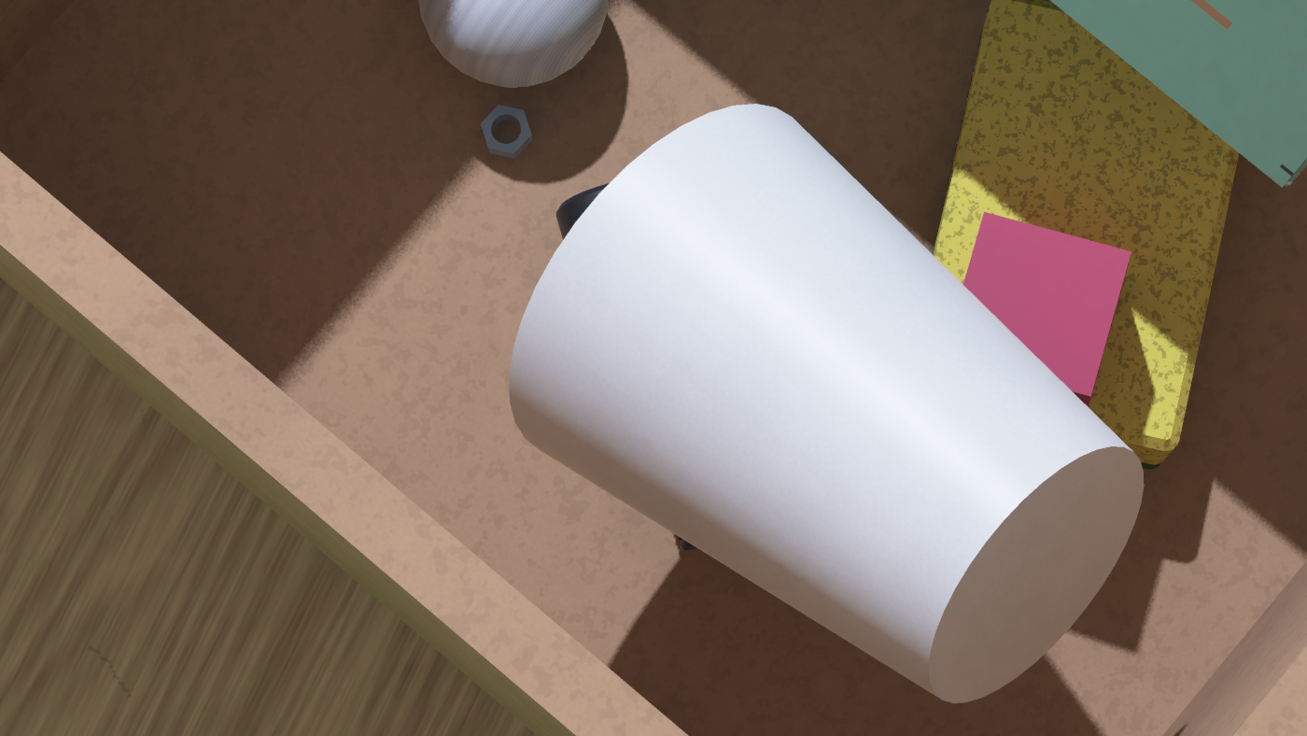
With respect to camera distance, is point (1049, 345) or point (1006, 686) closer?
point (1049, 345)

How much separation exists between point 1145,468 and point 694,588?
3.84 inches

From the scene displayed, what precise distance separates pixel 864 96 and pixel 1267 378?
10.4cm

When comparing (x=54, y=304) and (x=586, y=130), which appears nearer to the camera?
(x=54, y=304)

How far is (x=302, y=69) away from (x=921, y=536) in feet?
0.684

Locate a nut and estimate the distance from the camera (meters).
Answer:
[499,117], 0.786 meters

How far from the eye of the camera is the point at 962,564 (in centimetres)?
64.8

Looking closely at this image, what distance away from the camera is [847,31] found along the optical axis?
79.3 centimetres

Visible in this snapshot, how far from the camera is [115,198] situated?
0.788 metres

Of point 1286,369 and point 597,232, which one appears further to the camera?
point 1286,369

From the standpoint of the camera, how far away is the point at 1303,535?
30.46 inches

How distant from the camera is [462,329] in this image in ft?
2.568

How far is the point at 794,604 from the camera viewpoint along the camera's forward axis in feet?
2.240

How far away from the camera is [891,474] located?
654mm

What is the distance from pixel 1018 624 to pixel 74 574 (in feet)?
0.699

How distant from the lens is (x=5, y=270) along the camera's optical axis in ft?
2.365

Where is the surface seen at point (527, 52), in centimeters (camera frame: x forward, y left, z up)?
(76.1, 2.6, 6.5)

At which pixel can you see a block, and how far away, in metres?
(1050,293), 0.721 metres

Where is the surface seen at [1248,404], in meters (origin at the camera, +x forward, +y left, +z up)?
(0.778, -0.125, -0.008)
